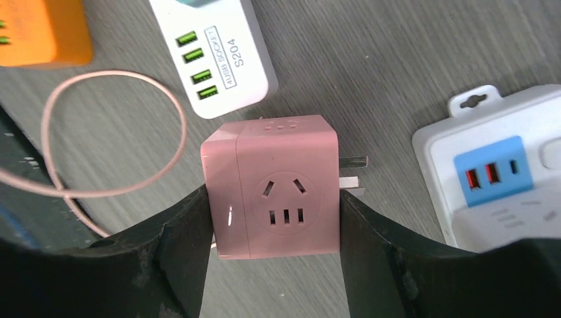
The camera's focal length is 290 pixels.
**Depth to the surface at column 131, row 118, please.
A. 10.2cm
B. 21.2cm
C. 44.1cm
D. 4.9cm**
B.

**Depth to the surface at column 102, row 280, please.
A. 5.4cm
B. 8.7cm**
A.

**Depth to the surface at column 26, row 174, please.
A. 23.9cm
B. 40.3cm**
A.

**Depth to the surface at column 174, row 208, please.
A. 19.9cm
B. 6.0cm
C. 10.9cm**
C.

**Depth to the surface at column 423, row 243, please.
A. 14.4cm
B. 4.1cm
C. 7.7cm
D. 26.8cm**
C.

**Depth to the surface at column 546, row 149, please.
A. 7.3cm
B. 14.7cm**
B.

